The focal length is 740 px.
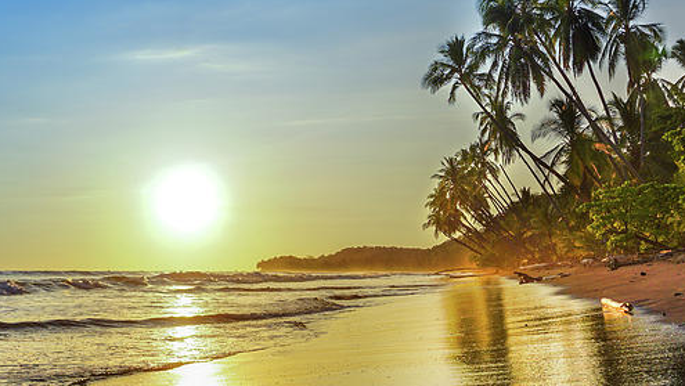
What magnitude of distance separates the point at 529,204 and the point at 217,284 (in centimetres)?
3665

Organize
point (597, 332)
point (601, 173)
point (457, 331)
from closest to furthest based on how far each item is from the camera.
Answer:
point (597, 332) < point (457, 331) < point (601, 173)

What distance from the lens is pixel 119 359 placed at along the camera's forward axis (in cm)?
996

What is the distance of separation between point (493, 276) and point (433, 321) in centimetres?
4561

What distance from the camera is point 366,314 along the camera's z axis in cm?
1690

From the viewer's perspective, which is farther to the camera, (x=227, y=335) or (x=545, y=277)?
(x=545, y=277)

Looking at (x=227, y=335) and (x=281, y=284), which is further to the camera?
(x=281, y=284)

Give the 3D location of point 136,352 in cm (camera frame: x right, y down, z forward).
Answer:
(-281, 218, 1072)

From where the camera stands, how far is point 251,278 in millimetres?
58218

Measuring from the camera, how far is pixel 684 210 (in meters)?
21.3

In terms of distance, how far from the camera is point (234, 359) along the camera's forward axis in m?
9.35

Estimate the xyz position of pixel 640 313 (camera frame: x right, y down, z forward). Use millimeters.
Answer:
(4140, 1679, 10050)

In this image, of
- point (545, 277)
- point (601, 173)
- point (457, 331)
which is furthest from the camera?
point (601, 173)

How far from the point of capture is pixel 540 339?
27.1 ft

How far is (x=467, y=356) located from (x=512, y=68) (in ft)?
105

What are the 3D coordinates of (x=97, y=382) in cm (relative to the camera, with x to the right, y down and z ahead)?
(-246, 192, 795)

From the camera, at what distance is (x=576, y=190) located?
50.7 m

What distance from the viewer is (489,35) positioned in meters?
38.3

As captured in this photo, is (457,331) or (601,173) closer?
(457,331)

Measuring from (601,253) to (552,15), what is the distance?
1228cm

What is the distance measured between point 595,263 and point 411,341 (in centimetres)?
2386

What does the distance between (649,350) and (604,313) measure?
463 centimetres

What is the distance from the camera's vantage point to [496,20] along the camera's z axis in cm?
3736
